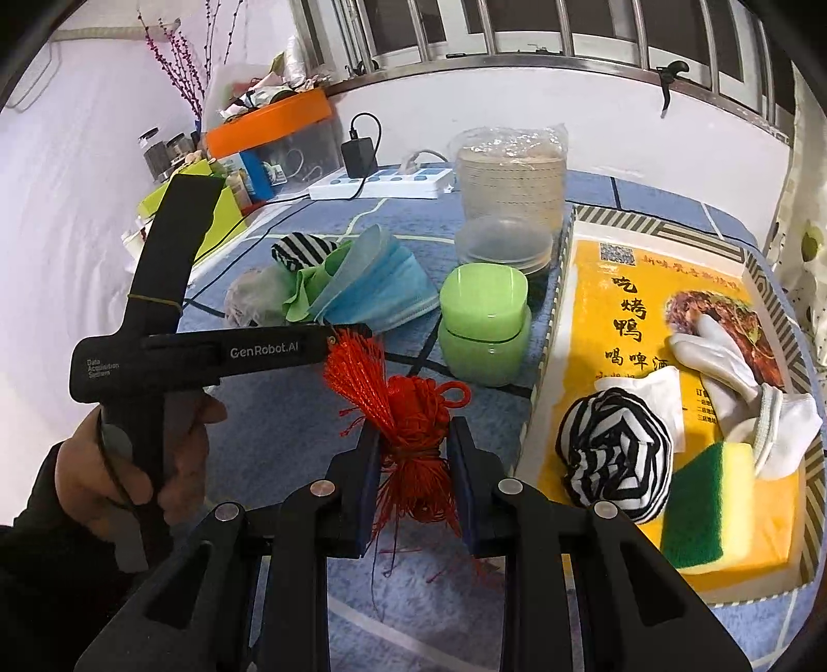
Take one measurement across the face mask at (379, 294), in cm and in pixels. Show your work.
Physical span: about 6.4 cm
Opposite edges: (339, 267), (414, 318)
Apparent span = sqrt((414 - 339)^2 + (318 - 267)^2) = 91 px
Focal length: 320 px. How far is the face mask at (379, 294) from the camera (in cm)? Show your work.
Depth = focal length * physical span / apparent span = 320 * 6.4 / 91 = 22.5 cm
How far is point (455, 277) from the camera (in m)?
0.18
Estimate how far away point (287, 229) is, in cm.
43.5
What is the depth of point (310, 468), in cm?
17.4
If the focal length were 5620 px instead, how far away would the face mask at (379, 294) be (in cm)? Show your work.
Depth = focal length * physical span / apparent span = 5620 * 6.4 / 91 = 395.3 cm
